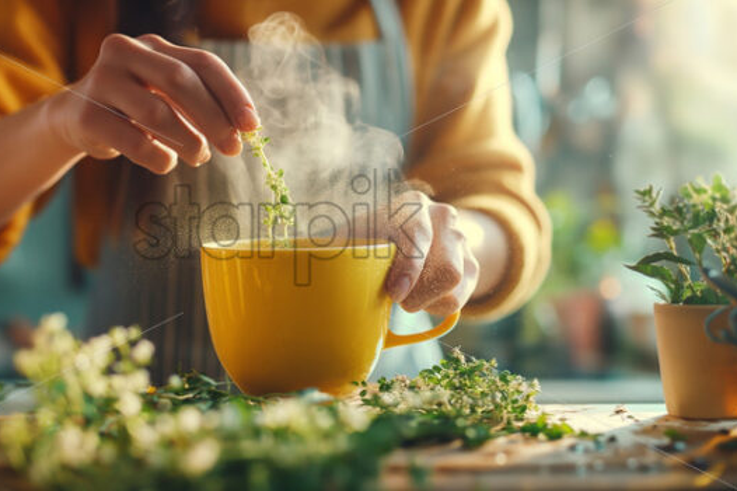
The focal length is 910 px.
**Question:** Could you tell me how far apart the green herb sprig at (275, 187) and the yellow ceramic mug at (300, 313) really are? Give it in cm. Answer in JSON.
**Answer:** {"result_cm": 9}

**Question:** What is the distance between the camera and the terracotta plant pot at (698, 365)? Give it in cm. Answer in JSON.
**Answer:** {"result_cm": 52}

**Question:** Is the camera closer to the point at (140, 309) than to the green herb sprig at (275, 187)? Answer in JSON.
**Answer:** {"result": false}

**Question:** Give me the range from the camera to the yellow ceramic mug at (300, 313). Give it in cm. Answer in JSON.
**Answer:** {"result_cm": 52}

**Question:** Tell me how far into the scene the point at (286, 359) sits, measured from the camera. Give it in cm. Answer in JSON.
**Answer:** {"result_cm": 52}

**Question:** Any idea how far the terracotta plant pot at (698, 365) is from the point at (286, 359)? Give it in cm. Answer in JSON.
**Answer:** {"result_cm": 23}

